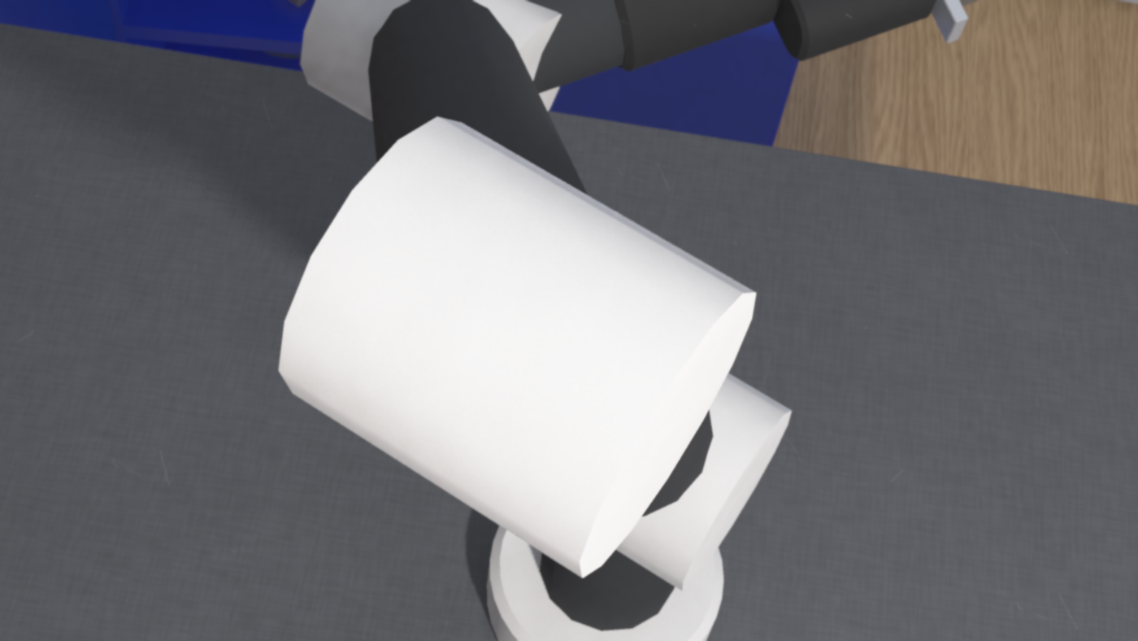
- Give me the range from the camera to pixel column 963, row 312. In centimetres, please. Round it. Leave out the unit.
= 86
- What is the depth separation between pixel column 689, row 599 and pixel column 23, row 172, the farther of the two? In centimetres, please. Round it. Leave out the unit.
= 13
- Give me the range from the camera to pixel column 514, row 295. In centimetres, please. Round it. Leave out the unit.
= 37
- I'd like the distance from the camera to pixel column 446, row 153. In centimetres, please. Round it. Leave out the unit.
= 39
- the depth at pixel column 778, row 293? In centimetres, please. Round it. Leave out the unit.
= 86
- I'm checking: pixel column 660, row 1 further than 40 centimetres from the camera? Answer yes or no.
= yes
- How far apart are pixel column 23, row 172 and pixel column 689, row 599 in real space, point to point? In centimetres, please. Round it. Leave out the unit.
= 39
